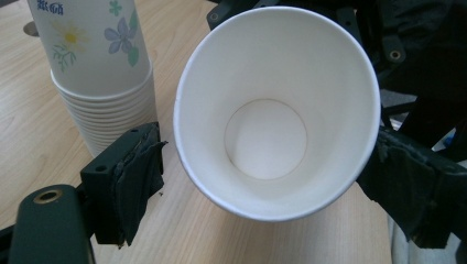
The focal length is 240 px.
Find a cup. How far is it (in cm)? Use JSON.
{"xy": [277, 114], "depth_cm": 11.4}
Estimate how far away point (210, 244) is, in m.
0.210
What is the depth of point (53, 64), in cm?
15.7
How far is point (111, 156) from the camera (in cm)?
7.4
